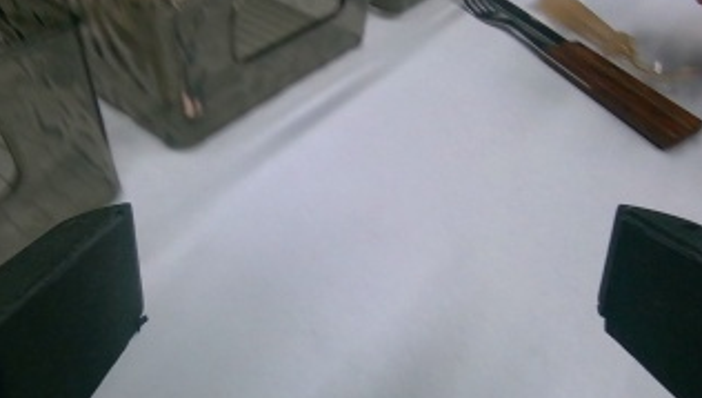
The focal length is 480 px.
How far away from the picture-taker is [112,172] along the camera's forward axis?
0.18 metres

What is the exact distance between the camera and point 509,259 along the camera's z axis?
0.676 feet

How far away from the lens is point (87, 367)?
7.0cm

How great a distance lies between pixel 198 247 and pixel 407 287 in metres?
0.08

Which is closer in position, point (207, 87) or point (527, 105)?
point (207, 87)

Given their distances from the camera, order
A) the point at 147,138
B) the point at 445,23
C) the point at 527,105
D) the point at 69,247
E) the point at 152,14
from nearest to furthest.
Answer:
the point at 69,247 < the point at 152,14 < the point at 147,138 < the point at 527,105 < the point at 445,23

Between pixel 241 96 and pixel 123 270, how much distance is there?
16.4cm

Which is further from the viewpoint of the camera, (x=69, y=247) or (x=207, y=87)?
(x=207, y=87)

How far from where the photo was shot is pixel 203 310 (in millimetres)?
169

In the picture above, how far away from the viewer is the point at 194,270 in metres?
0.18

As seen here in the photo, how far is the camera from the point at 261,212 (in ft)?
0.66

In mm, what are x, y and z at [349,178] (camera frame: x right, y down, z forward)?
(-1, -9, 224)

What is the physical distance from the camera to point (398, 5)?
33.5 centimetres

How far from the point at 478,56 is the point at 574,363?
20.7cm

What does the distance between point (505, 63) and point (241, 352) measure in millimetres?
250

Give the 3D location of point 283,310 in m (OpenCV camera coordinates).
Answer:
(-0.025, 0.040, 0.174)

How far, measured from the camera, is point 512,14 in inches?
14.02

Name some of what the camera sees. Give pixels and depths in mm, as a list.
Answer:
- forks (587, 65): 307 mm
